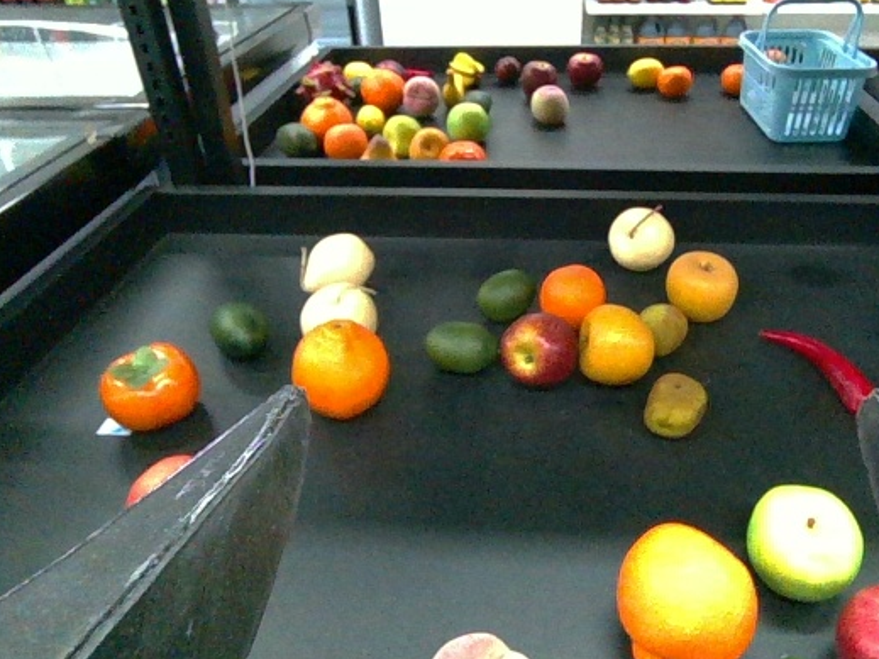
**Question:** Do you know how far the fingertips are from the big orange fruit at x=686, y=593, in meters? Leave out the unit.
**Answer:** 0.417

